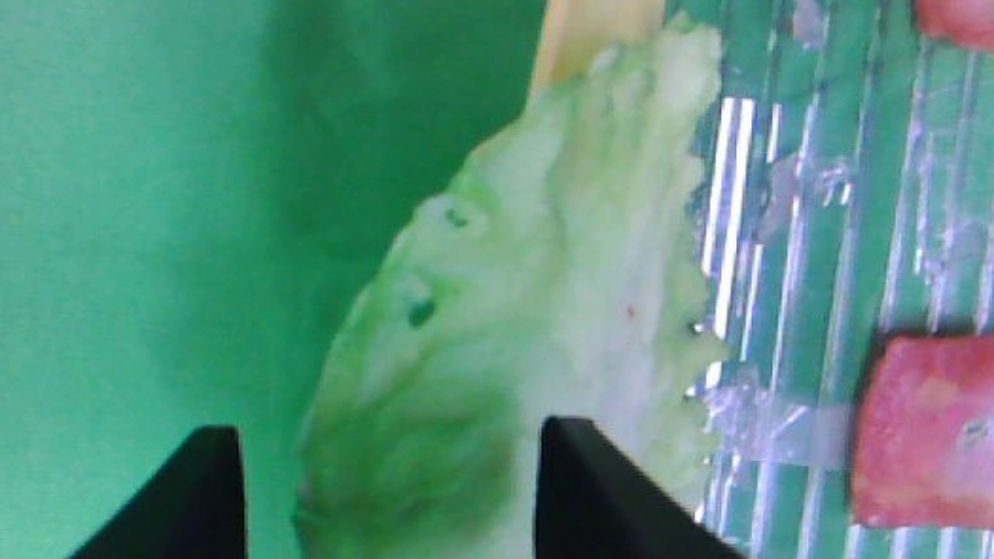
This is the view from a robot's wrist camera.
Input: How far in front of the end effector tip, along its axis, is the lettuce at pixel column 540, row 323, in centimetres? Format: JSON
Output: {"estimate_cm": 1.1}
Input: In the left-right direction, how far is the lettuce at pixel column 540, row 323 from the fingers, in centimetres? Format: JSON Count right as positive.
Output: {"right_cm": 2.1}
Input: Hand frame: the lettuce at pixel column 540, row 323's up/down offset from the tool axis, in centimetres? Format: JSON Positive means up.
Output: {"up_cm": 1.8}
